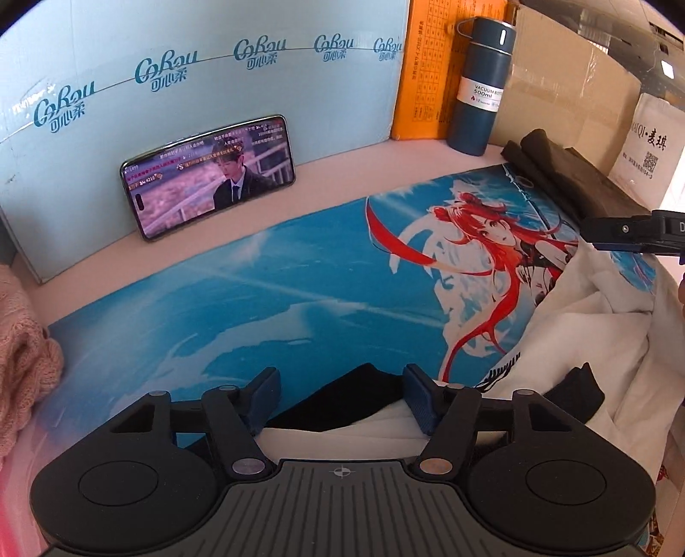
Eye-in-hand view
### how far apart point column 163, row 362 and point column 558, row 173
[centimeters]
44.6cm.

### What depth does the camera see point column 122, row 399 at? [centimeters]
13.2cm.

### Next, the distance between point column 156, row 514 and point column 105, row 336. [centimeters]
15.9cm.

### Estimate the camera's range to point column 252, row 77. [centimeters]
22.4cm.

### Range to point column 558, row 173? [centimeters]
31.7cm.

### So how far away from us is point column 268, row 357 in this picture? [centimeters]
16.0cm.

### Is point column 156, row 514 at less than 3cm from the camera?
No.

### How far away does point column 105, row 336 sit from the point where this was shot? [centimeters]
15.4cm.

